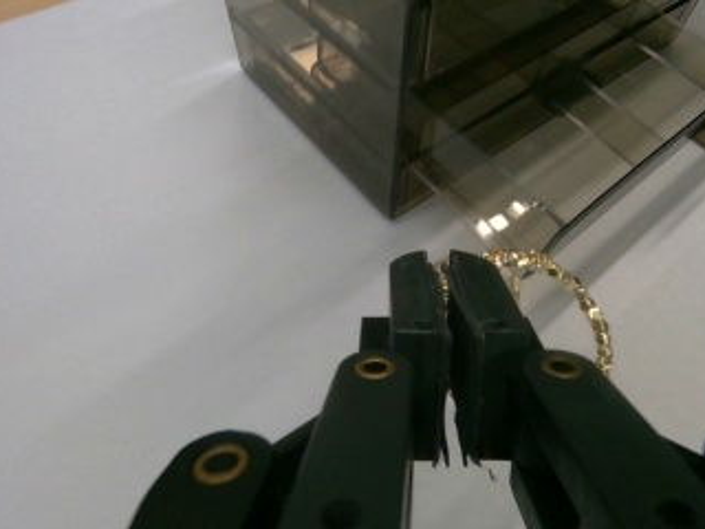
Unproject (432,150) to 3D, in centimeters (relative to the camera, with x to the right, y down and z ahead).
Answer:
(3.1, -4.3, 17.8)

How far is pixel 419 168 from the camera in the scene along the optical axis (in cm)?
18.6

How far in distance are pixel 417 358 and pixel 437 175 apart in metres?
0.122

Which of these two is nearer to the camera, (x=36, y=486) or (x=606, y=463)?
(x=606, y=463)

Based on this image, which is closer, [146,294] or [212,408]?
[212,408]

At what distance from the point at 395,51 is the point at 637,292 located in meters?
0.145

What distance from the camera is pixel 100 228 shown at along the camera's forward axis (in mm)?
219

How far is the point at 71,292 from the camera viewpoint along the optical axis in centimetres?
20.2

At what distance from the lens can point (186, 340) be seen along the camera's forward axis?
19.1 cm

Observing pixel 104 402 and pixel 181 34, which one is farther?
pixel 181 34

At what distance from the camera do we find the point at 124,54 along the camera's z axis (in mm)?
281

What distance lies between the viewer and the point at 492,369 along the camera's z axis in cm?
7.3

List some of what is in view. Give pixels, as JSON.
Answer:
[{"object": "gold chain bracelet", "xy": [584, 300]}]

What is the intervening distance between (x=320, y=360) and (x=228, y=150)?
0.119 meters

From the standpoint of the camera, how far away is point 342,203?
0.224 m

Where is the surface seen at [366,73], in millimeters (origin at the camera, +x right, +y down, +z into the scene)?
(5, -66, 166)

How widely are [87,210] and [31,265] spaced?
32 millimetres

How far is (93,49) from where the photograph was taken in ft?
0.928
